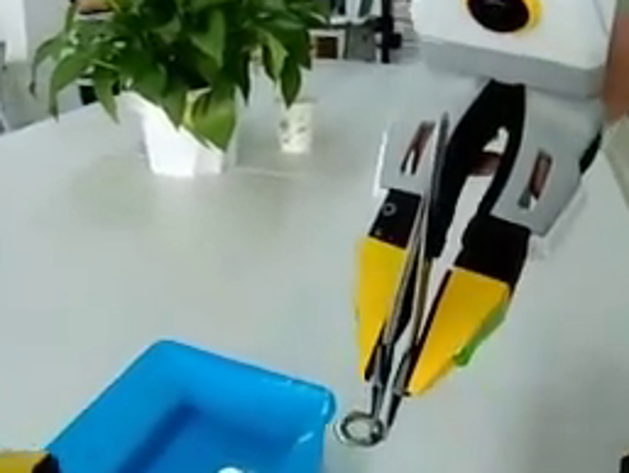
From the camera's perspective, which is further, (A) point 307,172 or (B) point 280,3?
(A) point 307,172

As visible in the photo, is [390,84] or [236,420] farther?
[390,84]

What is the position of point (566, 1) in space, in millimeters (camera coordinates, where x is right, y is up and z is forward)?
(81, 76, 141)

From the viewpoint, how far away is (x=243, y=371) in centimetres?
29.1

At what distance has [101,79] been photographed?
61.8 centimetres

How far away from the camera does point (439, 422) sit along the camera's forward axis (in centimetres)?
31.5

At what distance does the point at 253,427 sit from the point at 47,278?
295 millimetres

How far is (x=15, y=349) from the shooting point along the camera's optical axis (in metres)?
0.370

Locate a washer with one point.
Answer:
[363, 425]

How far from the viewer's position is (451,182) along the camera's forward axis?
0.202 metres

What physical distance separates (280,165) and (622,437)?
23.33 inches

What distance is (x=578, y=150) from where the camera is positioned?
17.3 cm

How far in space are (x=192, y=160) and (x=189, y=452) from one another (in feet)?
1.609

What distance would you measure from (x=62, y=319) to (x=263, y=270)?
194 millimetres

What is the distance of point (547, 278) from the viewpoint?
1.544ft

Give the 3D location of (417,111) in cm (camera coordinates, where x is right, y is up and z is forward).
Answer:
(4.2, 5.1, 20.5)

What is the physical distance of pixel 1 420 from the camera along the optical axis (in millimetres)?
300
